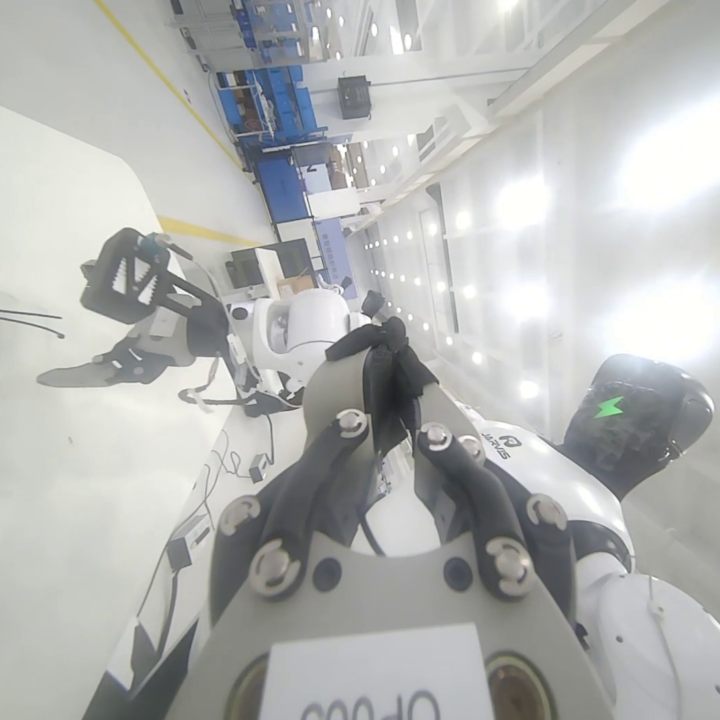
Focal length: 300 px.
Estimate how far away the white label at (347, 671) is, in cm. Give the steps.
Real size ≈ 3.5 cm
Endpoints: (267, 671), (484, 671)
Apparent size = 484 − 267 = 217 px
Depth = focal length × real size ÷ apparent size = 300 × 3.5 ÷ 217 = 4.8 cm
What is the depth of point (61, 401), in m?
0.357
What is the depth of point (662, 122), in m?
3.012
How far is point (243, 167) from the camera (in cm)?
534.7
